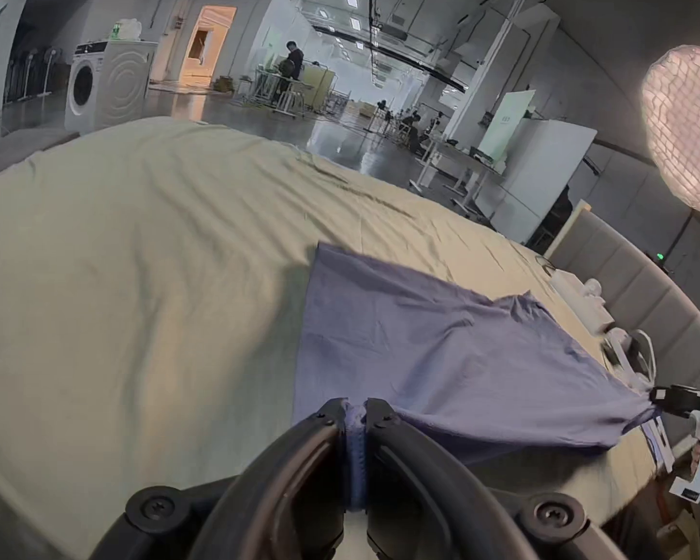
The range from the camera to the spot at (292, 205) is 21.1 inches.
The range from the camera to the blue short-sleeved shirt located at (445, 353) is 12.7 inches.
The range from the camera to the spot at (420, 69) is 217.6 inches.
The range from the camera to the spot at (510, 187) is 128.0 inches.
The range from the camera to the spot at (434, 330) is 14.1 inches.
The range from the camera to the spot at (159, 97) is 132.5 inches.
